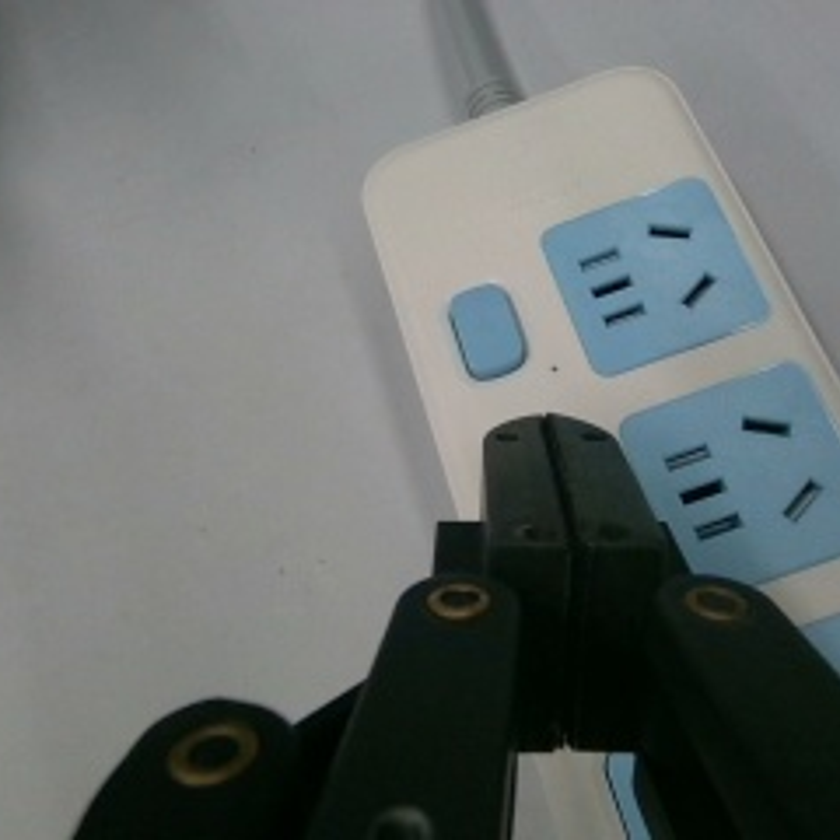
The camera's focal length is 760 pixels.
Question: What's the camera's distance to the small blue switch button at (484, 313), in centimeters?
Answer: around 14.4 centimeters

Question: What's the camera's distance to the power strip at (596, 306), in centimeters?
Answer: around 14.1 centimeters

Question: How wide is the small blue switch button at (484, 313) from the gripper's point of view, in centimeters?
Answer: around 1.2 centimeters

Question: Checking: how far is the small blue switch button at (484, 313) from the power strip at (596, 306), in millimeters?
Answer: around 21 millimeters

